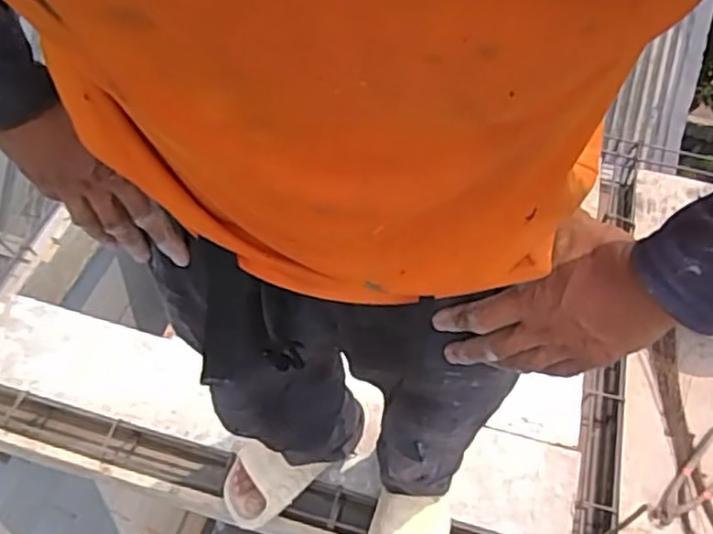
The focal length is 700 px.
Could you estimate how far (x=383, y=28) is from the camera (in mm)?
206

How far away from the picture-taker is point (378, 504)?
4.009 ft

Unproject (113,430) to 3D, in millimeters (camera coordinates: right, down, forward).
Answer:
(-441, 295, 1336)

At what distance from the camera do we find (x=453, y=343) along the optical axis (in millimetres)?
559

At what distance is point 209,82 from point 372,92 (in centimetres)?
6.7

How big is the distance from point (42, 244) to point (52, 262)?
0.147ft

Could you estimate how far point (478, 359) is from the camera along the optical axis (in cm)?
53.6

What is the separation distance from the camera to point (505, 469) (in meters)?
1.287

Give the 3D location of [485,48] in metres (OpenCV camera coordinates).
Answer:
(0.040, -0.068, 0.210)

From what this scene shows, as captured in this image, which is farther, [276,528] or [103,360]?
[103,360]

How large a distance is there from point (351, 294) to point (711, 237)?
226 millimetres

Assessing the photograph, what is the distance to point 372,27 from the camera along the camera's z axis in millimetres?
207

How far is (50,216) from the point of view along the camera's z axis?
160.3 cm

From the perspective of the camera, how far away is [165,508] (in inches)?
106.17

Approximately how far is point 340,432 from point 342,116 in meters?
1.004

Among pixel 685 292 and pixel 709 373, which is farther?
pixel 709 373

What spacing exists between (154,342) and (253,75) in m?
1.263

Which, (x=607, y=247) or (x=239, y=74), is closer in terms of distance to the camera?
(x=239, y=74)

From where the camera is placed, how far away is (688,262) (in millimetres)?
412

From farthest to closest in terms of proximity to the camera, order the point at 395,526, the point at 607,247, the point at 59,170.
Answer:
the point at 395,526 > the point at 59,170 > the point at 607,247

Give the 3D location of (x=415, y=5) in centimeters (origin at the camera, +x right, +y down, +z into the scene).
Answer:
(1.7, -7.5, 19.4)

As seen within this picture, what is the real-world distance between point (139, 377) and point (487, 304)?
1047mm

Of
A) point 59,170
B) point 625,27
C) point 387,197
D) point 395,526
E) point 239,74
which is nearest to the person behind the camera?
point 625,27
